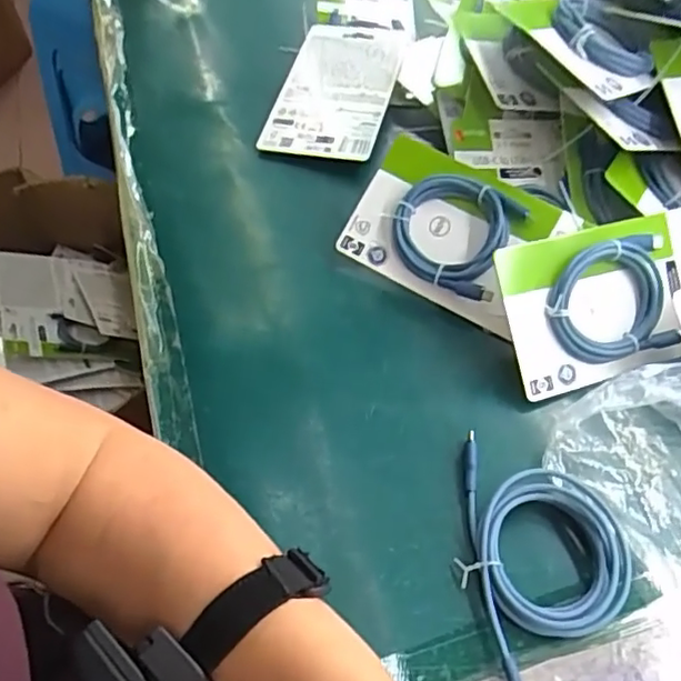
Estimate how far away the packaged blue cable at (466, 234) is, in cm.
47.5
